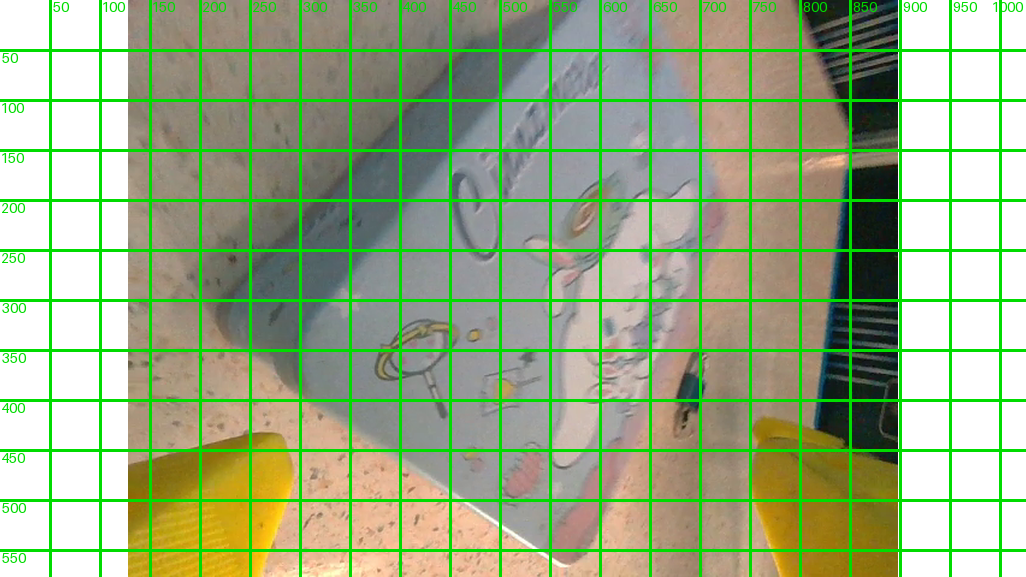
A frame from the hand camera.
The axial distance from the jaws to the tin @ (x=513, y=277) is 5cm.
